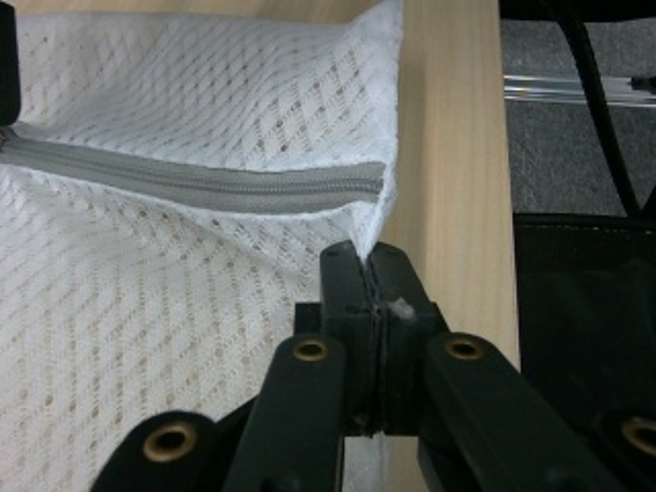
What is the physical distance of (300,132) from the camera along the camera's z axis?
0.15 m

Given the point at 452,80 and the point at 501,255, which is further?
the point at 452,80

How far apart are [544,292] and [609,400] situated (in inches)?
2.33

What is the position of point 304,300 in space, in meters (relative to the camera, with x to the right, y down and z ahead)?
(-0.006, 0.014, 0.115)

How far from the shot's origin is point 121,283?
124mm

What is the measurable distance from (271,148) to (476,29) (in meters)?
0.11

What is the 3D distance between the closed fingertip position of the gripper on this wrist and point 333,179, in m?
0.04

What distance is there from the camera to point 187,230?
13.6 centimetres

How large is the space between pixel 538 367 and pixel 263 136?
0.14 metres

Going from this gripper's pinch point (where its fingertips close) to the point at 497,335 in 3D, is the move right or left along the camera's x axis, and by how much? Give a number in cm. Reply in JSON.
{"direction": "right", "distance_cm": 3.8}

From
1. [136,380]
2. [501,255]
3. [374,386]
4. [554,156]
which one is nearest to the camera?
[374,386]

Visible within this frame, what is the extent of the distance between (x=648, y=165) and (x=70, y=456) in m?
1.25

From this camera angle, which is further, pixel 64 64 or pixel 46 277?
pixel 64 64

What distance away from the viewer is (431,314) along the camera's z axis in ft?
0.23

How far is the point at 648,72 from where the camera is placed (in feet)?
3.92

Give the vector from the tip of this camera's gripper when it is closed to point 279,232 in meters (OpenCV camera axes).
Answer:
(-0.022, -0.011, 0.013)

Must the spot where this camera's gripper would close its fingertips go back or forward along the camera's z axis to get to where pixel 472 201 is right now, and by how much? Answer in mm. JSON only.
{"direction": "forward", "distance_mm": 34}

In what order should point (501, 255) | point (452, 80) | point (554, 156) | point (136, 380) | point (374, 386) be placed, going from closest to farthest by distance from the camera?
point (374, 386) < point (136, 380) < point (501, 255) < point (452, 80) < point (554, 156)

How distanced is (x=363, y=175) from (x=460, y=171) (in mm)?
41

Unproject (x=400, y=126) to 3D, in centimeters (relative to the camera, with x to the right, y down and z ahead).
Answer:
(2.7, -4.5, 16.7)

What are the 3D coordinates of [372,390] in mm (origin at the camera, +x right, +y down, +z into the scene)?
(7, 24, 75)

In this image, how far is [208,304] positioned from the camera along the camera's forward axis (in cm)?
11.8

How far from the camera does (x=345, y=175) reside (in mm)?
136

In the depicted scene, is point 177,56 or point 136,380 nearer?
point 136,380

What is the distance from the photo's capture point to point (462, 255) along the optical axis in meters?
0.14

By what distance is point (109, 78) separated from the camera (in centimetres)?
18.3

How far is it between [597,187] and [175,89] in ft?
3.56
